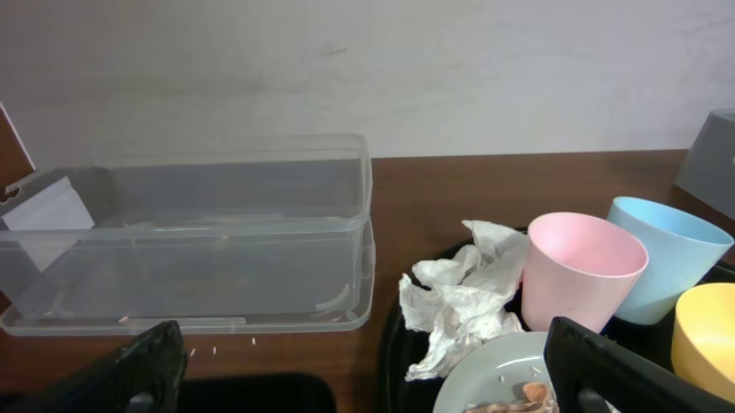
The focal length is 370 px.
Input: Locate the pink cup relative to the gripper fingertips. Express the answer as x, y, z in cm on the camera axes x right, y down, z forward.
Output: (17.7, 0.8, 20.3)
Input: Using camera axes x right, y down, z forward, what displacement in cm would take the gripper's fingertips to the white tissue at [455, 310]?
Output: (6.7, 4.5, 19.0)
